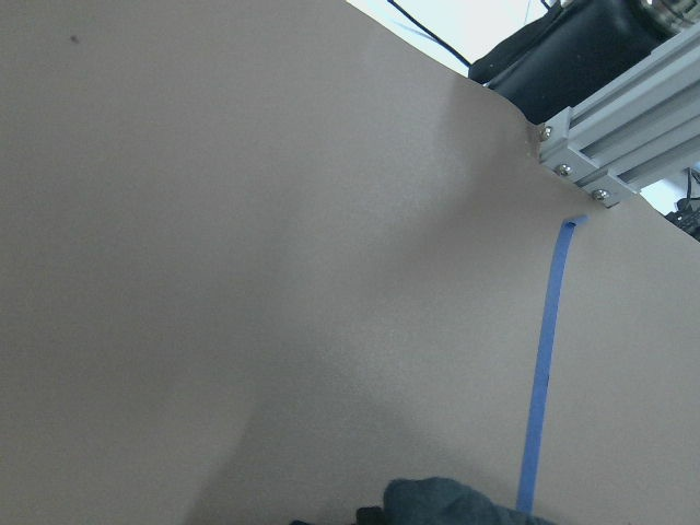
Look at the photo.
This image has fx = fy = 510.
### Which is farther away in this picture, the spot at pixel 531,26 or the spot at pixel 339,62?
the spot at pixel 531,26

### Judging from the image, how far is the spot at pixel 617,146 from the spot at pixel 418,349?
17.0 cm

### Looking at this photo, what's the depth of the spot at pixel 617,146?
29.4 cm

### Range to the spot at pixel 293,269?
23.3 cm

